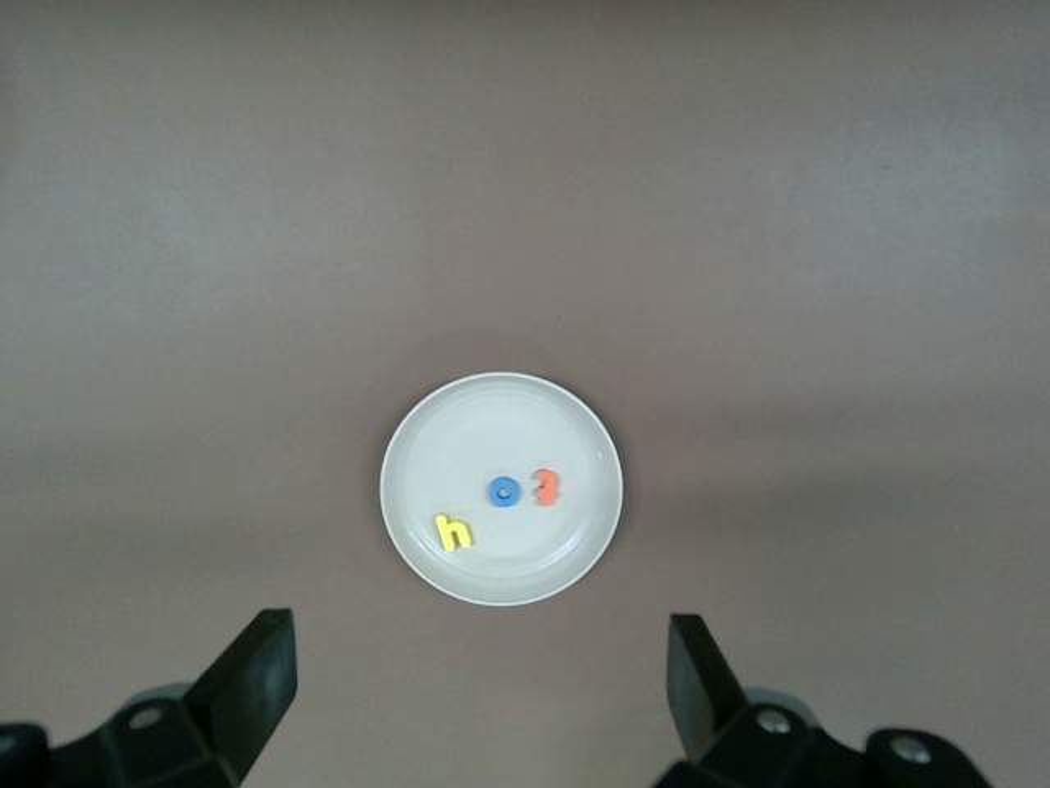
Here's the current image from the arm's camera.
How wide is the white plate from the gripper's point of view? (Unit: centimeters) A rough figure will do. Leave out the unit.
20
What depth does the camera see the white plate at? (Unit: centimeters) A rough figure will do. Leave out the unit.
54
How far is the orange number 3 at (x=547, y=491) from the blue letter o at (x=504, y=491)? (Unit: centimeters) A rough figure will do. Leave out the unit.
4
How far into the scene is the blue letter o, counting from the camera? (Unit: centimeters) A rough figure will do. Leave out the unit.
54
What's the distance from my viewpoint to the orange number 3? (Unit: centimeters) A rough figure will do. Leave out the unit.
54
